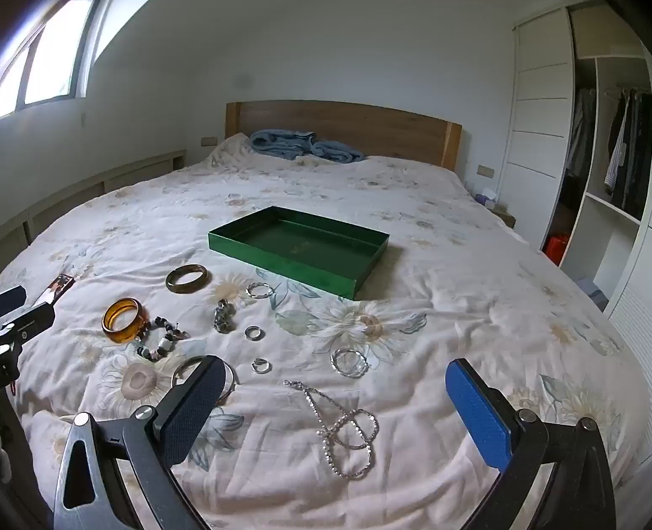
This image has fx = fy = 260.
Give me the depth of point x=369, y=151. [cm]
180.6 cm.
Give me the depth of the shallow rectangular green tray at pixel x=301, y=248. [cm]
51.6 cm.
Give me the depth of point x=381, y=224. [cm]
67.9 cm.
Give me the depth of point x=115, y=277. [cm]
36.1 cm.
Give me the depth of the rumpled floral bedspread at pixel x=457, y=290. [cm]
41.9 cm.
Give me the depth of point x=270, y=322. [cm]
32.1 cm.
